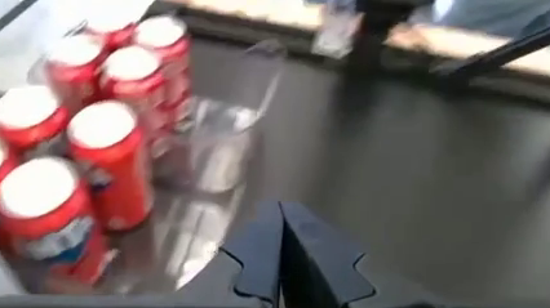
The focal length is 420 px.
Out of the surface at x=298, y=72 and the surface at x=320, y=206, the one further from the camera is the surface at x=298, y=72.
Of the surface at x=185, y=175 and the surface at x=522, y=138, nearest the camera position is the surface at x=185, y=175.
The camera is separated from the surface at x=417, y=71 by 683 mm.
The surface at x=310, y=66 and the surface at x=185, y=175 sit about 309 mm from each other.
